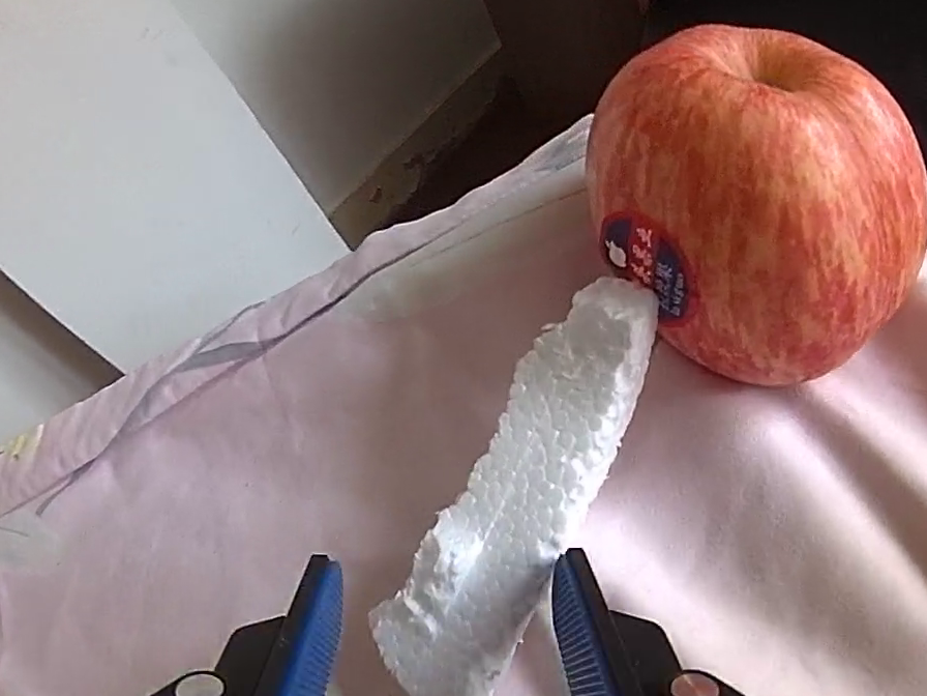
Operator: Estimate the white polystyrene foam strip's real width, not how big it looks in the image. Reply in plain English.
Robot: The real width of the white polystyrene foam strip is roughly 2.6 centimeters.
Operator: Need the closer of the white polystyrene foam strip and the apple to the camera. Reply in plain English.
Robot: Of the apple and the white polystyrene foam strip, the one nearer the lens is the apple.
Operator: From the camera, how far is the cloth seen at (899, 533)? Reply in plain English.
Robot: Seen from the camera, the cloth seen at (899, 533) lies at a depth of 11.2 centimeters.
